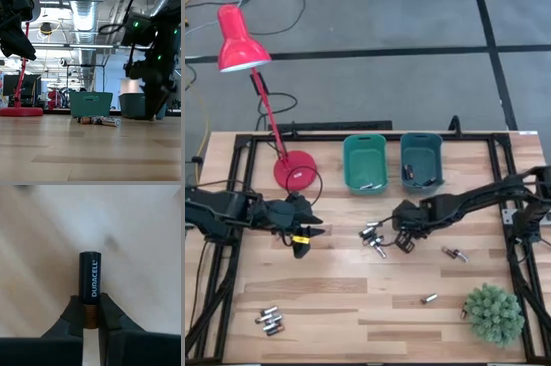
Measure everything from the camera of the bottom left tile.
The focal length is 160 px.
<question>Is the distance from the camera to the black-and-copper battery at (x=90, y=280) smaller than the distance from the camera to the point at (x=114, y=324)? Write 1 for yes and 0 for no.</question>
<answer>0</answer>
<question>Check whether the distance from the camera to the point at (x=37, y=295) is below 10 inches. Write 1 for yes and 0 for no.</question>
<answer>1</answer>
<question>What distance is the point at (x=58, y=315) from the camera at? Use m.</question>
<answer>roughly 0.116 metres</answer>
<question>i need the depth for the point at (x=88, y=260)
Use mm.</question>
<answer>roughly 98 millimetres</answer>
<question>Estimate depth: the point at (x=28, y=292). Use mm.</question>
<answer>roughly 112 millimetres</answer>
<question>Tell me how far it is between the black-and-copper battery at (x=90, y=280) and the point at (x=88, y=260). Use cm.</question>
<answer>roughly 1.2 centimetres</answer>
